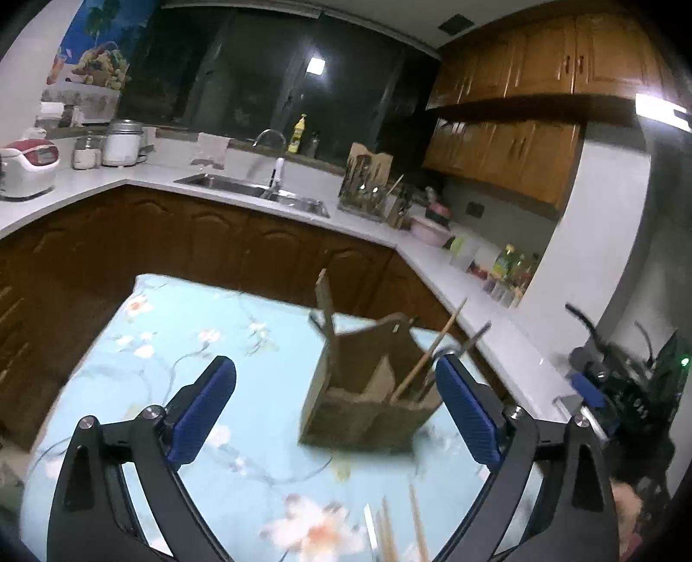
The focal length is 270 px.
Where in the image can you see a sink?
(255, 190)

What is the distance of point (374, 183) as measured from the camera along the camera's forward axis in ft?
4.943

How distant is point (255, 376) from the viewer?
1.248 ft

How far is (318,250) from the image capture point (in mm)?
1273

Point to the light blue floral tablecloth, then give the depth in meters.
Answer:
[182,359], 0.349 meters

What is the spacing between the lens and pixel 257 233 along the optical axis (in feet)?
3.912

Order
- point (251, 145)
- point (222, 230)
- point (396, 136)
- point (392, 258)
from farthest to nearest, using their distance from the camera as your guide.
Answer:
point (396, 136), point (251, 145), point (392, 258), point (222, 230)

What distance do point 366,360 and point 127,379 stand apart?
0.331m

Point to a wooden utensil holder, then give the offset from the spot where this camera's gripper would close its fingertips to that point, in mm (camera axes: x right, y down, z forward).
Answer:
(368, 407), offset (38, 98, 135)

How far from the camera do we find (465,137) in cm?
125.9

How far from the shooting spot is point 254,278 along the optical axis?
1.297 metres

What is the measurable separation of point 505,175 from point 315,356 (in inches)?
43.79

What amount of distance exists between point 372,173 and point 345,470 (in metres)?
1.505

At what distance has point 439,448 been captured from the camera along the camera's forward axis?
34.5 centimetres

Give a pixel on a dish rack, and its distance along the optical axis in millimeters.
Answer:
[368, 190], 1508 millimeters

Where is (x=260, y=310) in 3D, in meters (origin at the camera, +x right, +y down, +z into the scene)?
(-0.150, 0.054, 0.533)

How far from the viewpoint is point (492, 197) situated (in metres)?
1.361

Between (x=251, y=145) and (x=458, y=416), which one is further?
(x=251, y=145)

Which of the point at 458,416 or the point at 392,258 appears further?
the point at 392,258

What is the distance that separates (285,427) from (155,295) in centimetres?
35.3

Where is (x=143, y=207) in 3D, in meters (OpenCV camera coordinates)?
(-0.933, -0.377, 1.030)

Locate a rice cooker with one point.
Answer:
(30, 164)
